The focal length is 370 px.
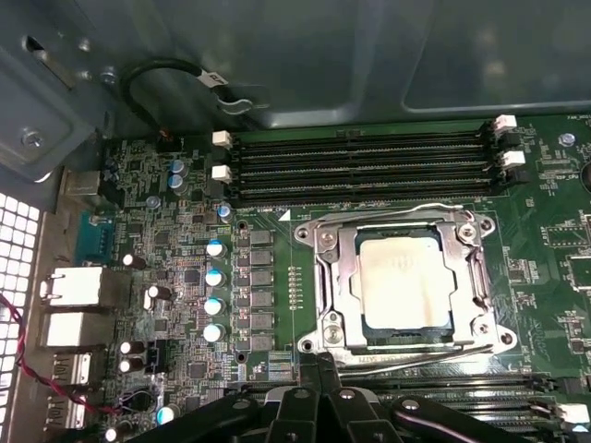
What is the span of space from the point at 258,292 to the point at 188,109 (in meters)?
0.10

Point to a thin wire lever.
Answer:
(449,355)

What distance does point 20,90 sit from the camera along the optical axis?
12.5 centimetres

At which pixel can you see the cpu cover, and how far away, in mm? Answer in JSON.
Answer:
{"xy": [337, 276], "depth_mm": 178}

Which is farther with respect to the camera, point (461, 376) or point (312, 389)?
point (461, 376)

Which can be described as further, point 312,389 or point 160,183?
point 160,183

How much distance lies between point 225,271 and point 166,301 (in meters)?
0.03

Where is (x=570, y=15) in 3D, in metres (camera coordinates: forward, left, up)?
(0.142, -0.107, 0.082)

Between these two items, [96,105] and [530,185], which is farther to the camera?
[530,185]

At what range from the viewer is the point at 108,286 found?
167 millimetres

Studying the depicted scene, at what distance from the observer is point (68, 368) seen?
163 millimetres

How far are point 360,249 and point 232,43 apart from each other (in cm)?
11.0

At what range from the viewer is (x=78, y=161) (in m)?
0.19

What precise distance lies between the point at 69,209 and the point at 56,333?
60 millimetres

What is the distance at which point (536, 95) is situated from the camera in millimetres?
190

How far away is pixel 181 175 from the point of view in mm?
199

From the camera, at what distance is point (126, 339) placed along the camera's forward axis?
18.0cm

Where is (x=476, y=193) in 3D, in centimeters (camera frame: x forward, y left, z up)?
(18.9, -9.4, 1.7)

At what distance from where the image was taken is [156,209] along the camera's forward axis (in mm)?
199
